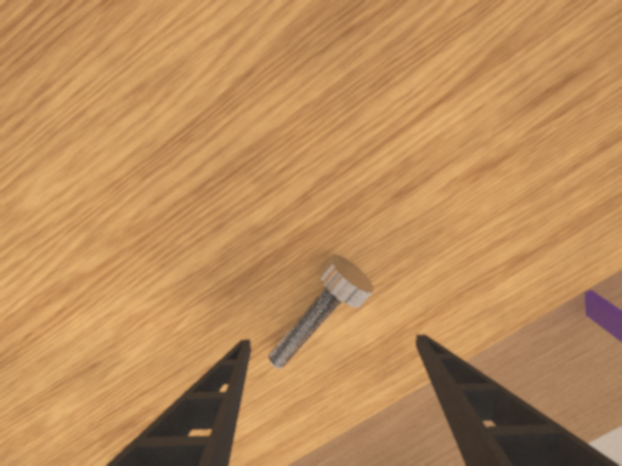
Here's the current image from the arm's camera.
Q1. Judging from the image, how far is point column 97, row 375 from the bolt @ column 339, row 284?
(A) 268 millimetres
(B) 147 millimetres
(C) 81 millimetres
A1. (B)

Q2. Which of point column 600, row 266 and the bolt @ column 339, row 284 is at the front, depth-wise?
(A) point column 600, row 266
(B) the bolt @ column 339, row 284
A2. (B)

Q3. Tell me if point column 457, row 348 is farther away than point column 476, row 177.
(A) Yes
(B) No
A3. (A)

